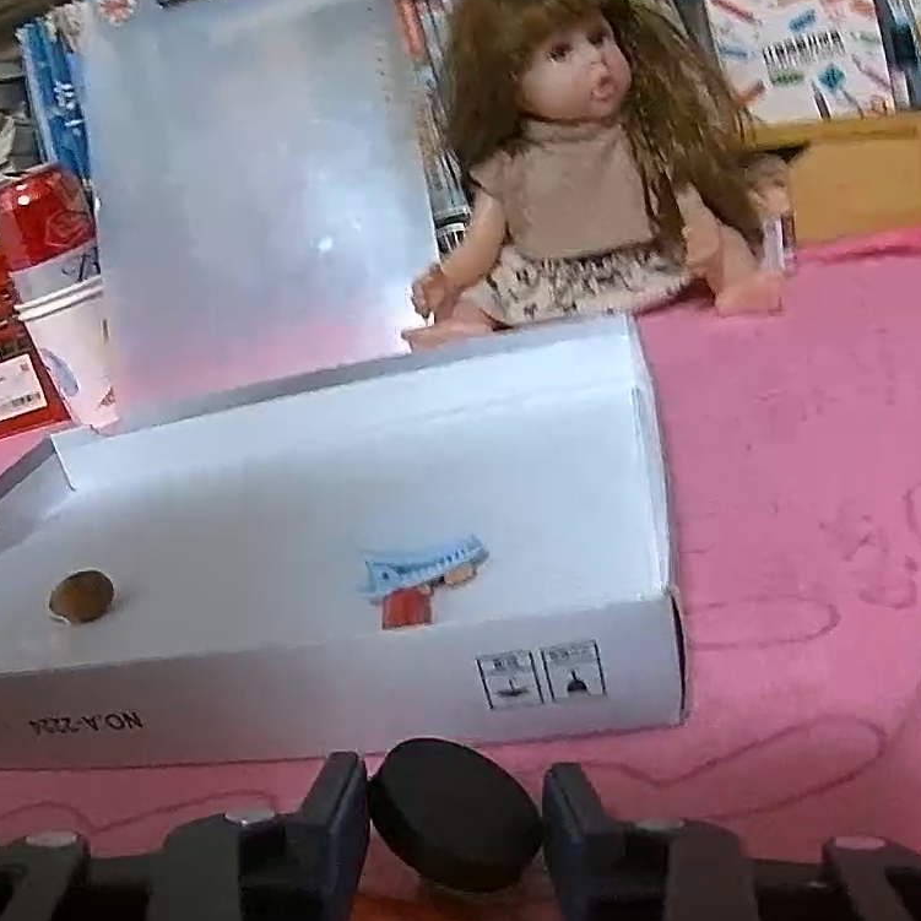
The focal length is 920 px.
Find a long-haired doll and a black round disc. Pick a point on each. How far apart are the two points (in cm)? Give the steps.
Long-haired doll: pixel (596, 139), depth ≈ 48.5 cm
Black round disc: pixel (447, 808), depth ≈ 13.3 cm
Gap in the image plane ≈ 29.1 cm
Depth gap = 48.5 − 13.3 = 35.2 cm
Straight-line distance = √(gap in the image plane² + depth gap²) = √(29.1² + 35.2²) = 45.7 cm
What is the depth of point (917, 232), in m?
0.531
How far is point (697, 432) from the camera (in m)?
0.351
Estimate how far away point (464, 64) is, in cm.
47.0
